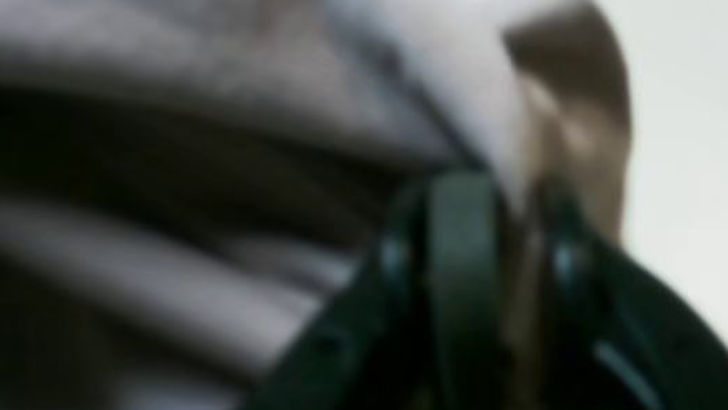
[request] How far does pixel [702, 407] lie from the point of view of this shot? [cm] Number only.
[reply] 7
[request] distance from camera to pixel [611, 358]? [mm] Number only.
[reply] 82
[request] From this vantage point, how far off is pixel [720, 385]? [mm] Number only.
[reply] 69
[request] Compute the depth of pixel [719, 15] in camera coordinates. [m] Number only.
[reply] 0.31
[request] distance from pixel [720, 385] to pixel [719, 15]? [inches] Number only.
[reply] 11
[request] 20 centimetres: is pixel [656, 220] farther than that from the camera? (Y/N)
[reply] Y
